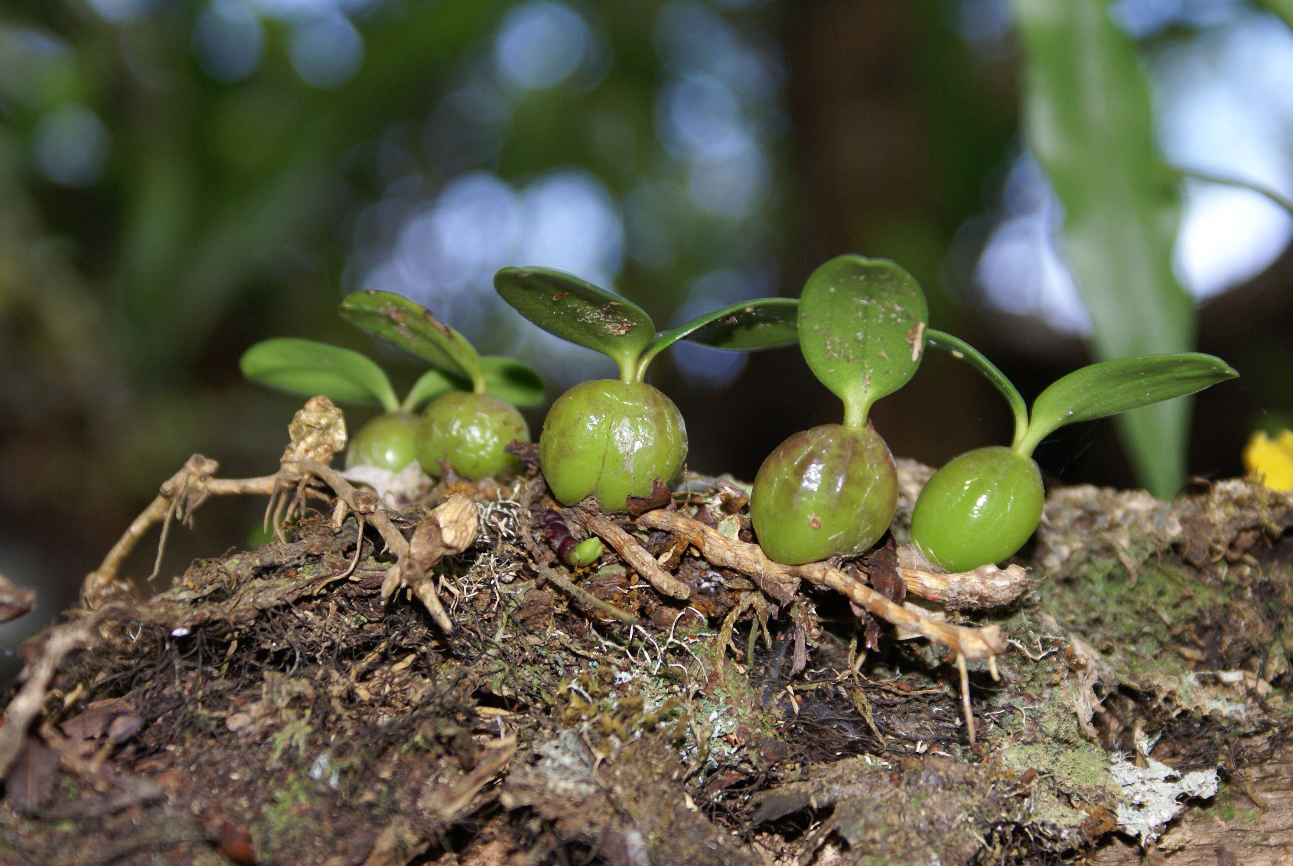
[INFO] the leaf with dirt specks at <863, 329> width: 13 millimetres
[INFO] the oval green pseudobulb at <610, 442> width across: 14 millimetres
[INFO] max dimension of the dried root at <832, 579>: 40 millimetres
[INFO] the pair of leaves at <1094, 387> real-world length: 33 millimetres
